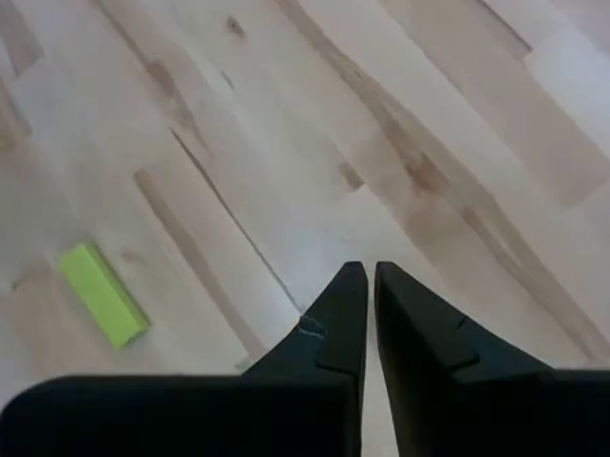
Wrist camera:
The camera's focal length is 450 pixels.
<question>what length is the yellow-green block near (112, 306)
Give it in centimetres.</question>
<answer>7.6 cm</answer>
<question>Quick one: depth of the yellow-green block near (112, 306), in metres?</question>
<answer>0.300 m</answer>
